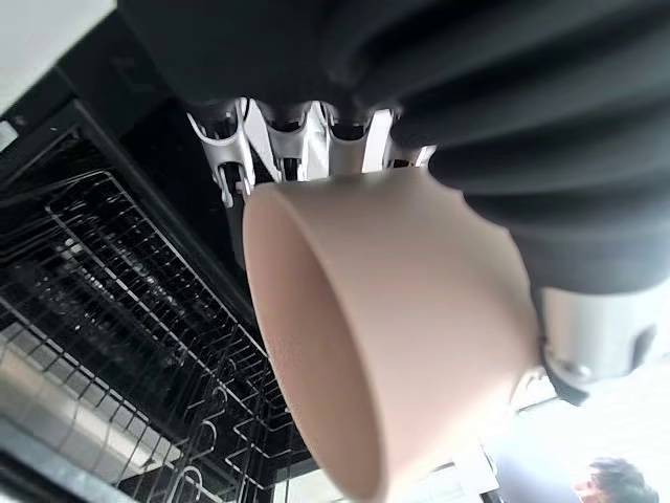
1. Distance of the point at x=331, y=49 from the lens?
5.8 cm
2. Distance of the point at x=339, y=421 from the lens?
13.2 cm
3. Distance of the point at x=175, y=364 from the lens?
49.6 cm
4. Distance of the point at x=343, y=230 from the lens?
8.4 cm
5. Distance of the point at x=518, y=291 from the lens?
9.6 cm
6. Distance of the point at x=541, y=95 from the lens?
5.0 cm
